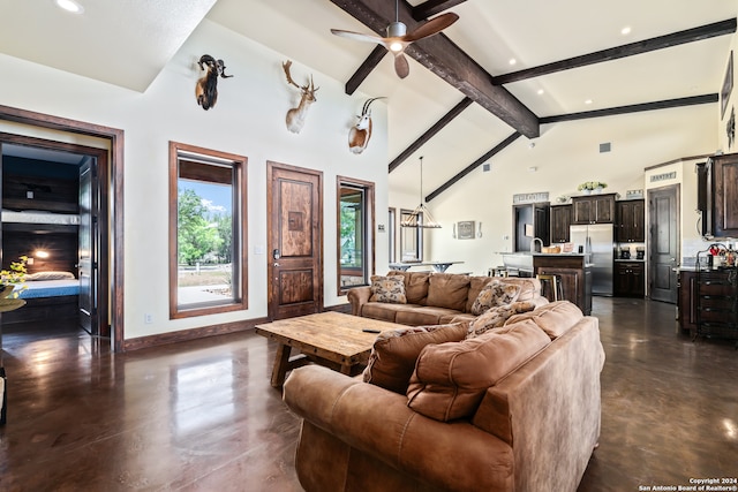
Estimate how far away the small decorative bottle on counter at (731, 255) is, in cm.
444.5
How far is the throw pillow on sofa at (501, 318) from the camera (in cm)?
183.8
